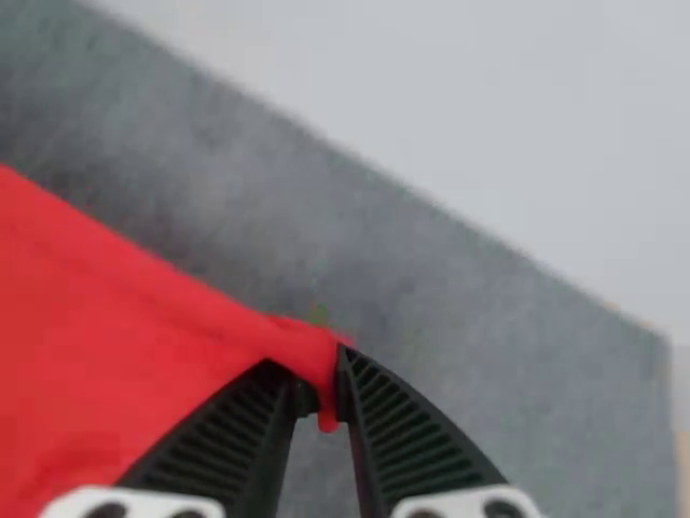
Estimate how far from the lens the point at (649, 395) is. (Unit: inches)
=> The depth is 17 in.
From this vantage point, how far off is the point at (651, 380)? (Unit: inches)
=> It's roughly 17 in from the lens.
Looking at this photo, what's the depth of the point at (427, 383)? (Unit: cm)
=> The depth is 31 cm.
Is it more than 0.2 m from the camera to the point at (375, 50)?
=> yes
